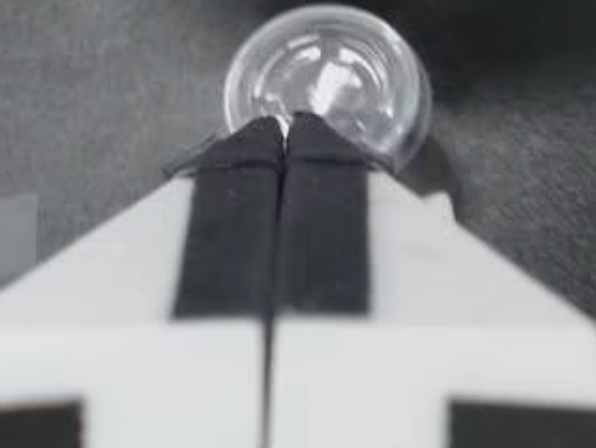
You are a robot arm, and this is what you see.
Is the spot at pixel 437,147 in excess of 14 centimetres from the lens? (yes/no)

yes

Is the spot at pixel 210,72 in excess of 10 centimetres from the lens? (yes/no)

yes

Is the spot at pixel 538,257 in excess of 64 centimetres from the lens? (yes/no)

no

